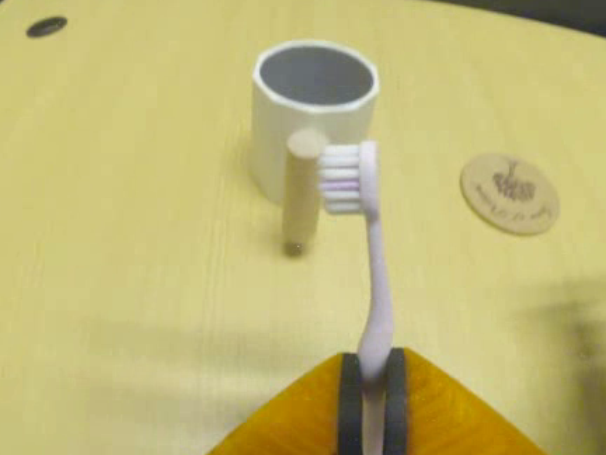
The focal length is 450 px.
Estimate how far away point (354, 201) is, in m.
0.145
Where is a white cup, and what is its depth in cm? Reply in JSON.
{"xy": [312, 75], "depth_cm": 35.8}
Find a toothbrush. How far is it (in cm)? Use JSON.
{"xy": [342, 190], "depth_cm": 14.4}
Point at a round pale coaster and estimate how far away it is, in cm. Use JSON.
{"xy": [505, 187], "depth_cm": 41.3}
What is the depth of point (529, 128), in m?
0.496
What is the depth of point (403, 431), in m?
0.098
